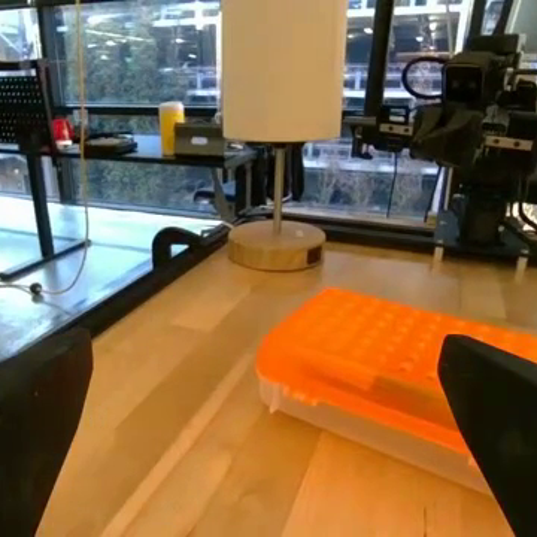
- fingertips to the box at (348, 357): 7.7 cm to the right, then 11.8 cm down, then 20.6 cm forward
